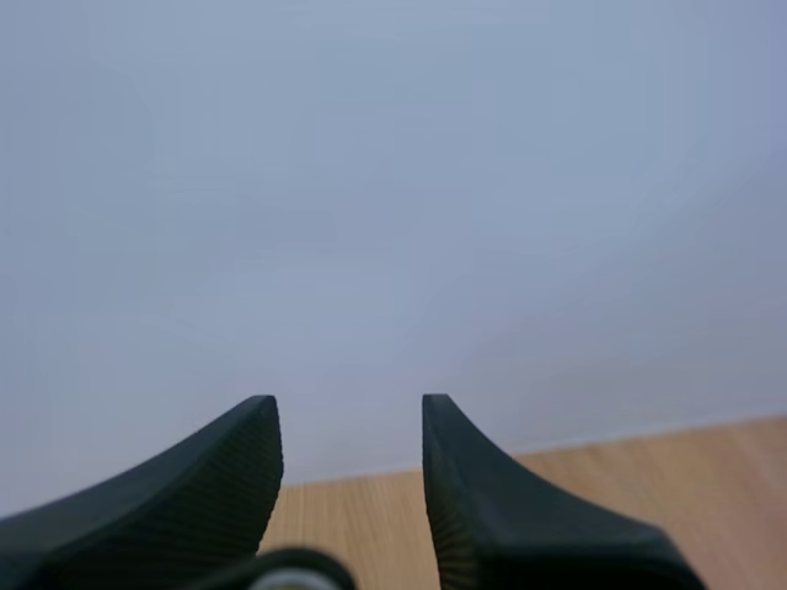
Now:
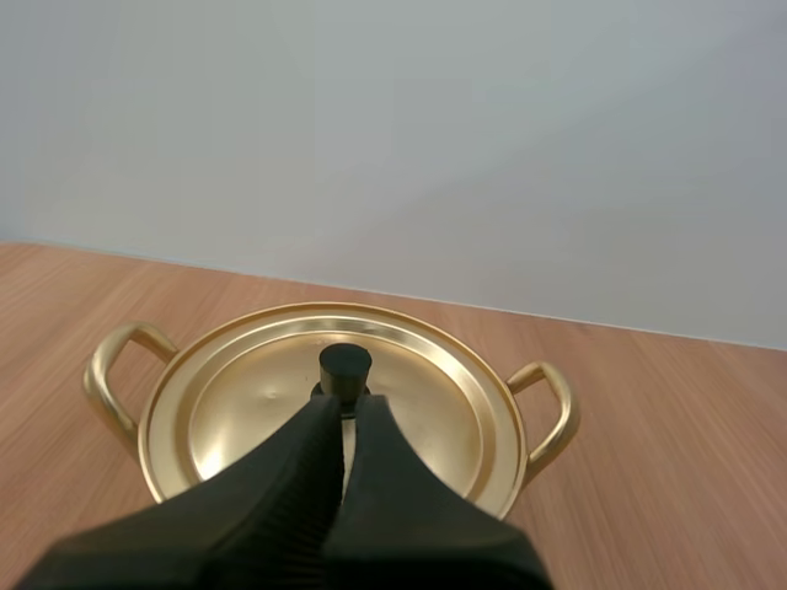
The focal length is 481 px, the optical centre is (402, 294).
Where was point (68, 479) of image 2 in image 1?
out of view
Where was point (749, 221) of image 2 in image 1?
[747, 351]
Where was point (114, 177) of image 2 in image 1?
[75, 463]
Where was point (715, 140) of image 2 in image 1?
[702, 301]
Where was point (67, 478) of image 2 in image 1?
out of view
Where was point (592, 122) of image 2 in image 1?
[568, 317]
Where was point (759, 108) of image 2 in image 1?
[744, 267]
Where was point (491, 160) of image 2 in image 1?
[468, 369]
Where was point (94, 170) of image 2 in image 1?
[51, 463]
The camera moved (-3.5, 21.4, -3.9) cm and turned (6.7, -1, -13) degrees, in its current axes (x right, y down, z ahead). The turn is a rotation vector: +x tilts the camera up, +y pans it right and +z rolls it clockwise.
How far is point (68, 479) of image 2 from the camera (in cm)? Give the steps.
Match in image 1: out of view, so can't triangulate
Depth by eye ≈ 24.4 cm
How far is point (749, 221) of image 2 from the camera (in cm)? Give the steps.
Match in image 1: (747, 351)
Lens distortion: small
With the camera's turn undone = (747, 351) rotated by (-6.7, 1, 13) degrees = (742, 491)
Parallax in y = 491 − 221 = 270 px
Pixels from centre = 491 − 294 = 197 px
Depth = (focal length × move down − pixels from centre × move ahead) / parallax = (481 × 21.4 − 197 × (-3.9)) / 270 = (10293.4 − (-768.3)) / 270 = 11061.7 / 270 = 41.0 cm
